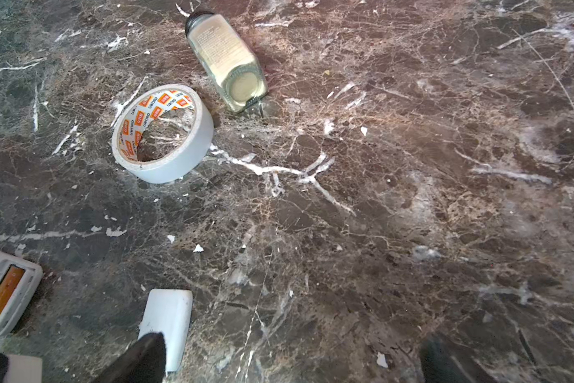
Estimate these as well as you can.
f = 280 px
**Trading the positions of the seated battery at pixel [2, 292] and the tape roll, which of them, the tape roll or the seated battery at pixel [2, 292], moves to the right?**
The seated battery.

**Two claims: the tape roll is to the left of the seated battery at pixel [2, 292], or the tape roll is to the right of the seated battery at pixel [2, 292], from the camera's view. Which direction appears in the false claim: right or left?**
Left.

